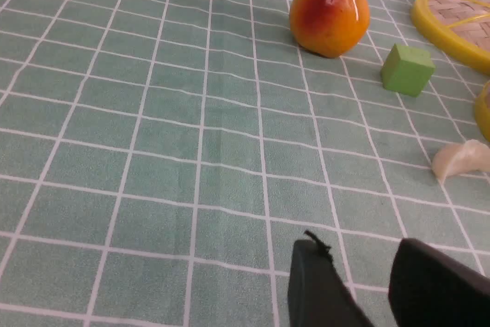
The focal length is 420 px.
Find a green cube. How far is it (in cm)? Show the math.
Position in the image: (408, 66)
Edge pixels: (401, 93), (413, 47)
Size in the image = sqrt((413 - 401)^2 + (93 - 47)^2) = 48 px
Real size: about 4.5 cm
Distance from the camera = focal length * real size / size in the image = 420 * 4.5 / 48 = 39.4 cm
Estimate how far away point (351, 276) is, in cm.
24.9
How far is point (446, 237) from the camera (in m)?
0.288
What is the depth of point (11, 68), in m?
0.325
